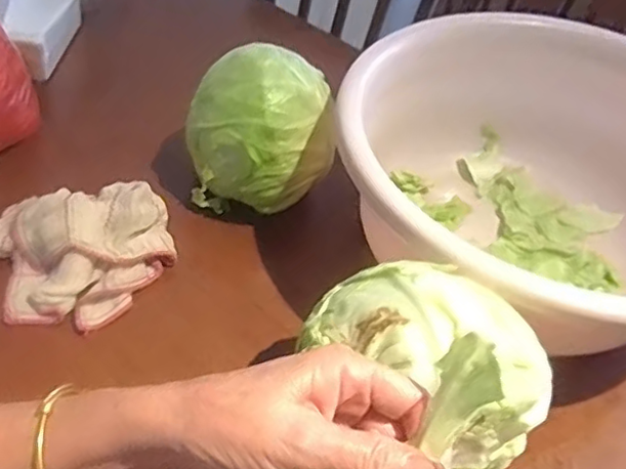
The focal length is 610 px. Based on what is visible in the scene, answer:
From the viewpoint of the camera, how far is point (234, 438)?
23.7 cm

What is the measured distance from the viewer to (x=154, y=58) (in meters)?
0.84

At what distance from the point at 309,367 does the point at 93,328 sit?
256mm

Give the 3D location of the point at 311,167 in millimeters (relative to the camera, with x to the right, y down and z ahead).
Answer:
(-7, -54, 537)

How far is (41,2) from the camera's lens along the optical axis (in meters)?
0.66

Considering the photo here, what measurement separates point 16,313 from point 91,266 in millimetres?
70

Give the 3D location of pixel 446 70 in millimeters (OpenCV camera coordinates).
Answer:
(114, -147, 620)

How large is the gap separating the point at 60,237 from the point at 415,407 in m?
0.32

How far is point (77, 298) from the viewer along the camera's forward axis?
458 millimetres

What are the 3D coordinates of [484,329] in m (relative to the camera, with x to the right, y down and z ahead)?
(0.088, 0.053, 0.342)

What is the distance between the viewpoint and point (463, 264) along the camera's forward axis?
0.40m

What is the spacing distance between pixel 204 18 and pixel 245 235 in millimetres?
459

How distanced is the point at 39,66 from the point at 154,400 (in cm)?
51.4

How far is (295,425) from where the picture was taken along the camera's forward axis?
24.1 cm

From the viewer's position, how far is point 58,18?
667 millimetres

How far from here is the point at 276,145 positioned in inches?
19.95

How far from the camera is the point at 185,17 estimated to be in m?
0.88

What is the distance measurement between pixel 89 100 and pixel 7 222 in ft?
0.90
